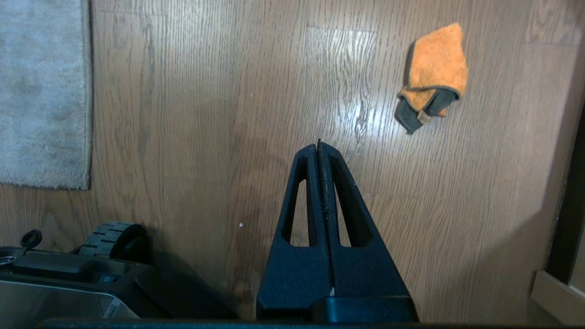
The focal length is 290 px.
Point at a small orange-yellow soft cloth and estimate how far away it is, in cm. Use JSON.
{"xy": [437, 71], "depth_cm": 48.0}
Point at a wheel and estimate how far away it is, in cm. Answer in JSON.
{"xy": [116, 241], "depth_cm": 47.7}
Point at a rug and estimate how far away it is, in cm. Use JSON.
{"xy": [45, 38], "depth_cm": 53.0}
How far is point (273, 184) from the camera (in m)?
0.557
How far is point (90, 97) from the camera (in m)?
0.546
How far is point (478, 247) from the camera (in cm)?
56.2
